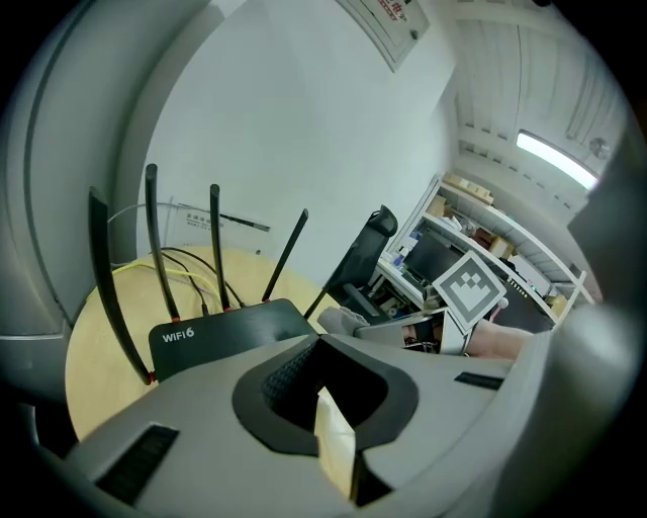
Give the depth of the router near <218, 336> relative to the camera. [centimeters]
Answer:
The router near <218, 336> sits about 17.1 centimeters away.
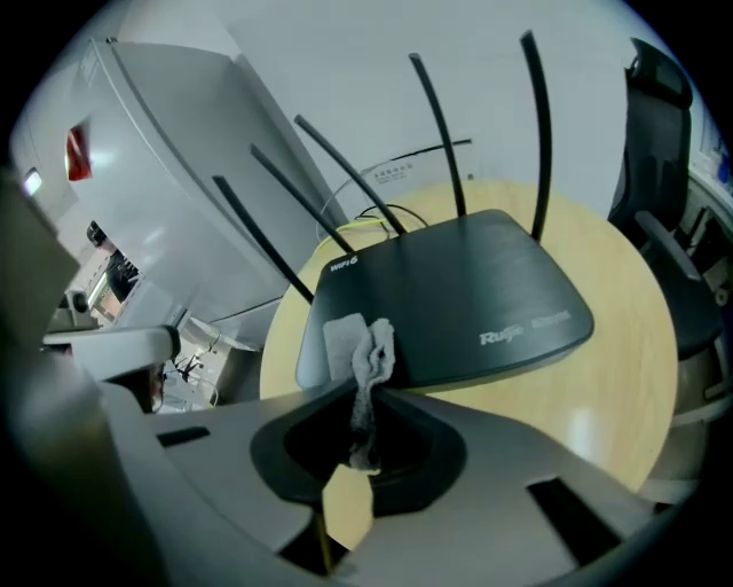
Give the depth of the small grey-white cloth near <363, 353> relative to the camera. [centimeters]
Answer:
The small grey-white cloth near <363, 353> sits about 11.2 centimeters away.
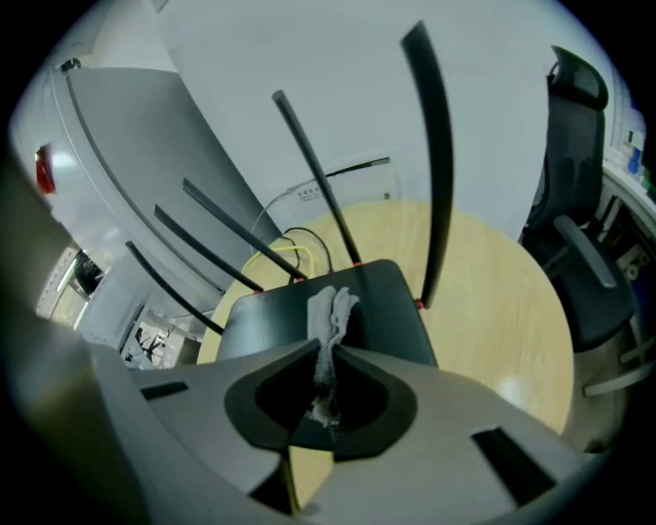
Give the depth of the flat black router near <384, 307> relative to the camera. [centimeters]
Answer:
The flat black router near <384, 307> sits about 13.7 centimeters away.
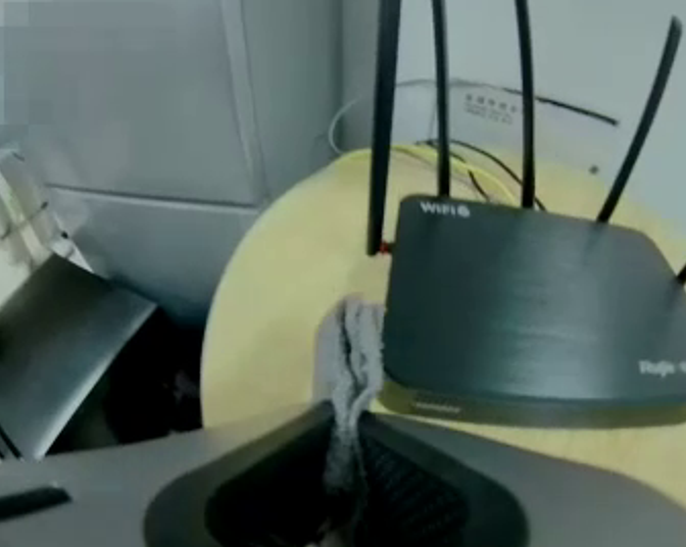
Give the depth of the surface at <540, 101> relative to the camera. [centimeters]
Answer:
The surface at <540, 101> sits about 39.8 centimeters away.
